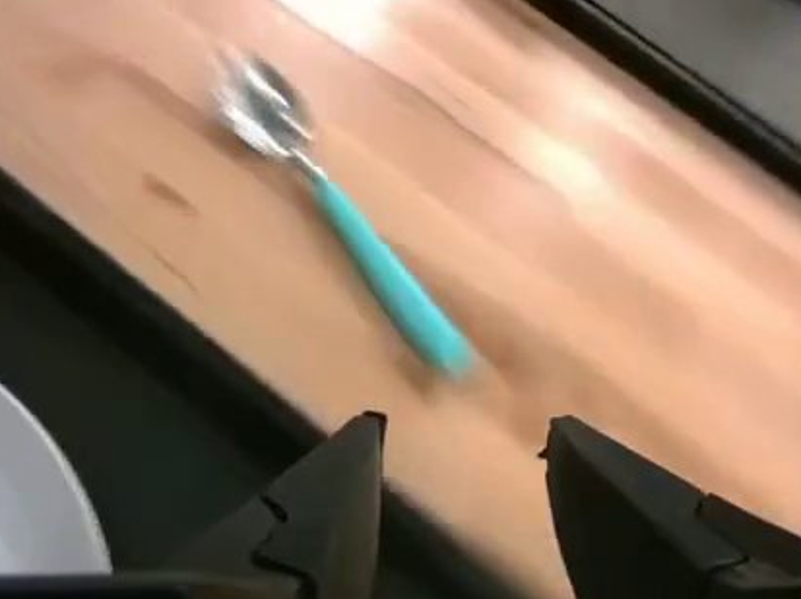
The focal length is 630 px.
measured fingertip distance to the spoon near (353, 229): 8.4 in
